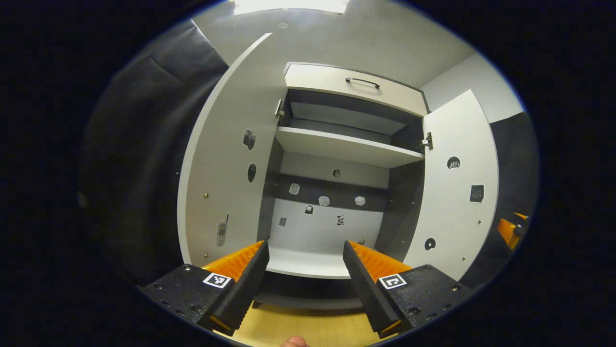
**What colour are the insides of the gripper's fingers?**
Orange

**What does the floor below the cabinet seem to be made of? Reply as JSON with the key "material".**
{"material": "wood or wood-look laminate"}

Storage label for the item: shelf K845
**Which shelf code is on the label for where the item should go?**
K845

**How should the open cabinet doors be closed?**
Swing each gently inward on its hinges

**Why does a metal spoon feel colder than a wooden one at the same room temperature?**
Metal conducts heat away from your hand faster than wood does.

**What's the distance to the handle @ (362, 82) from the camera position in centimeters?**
Approx. 38.8 cm

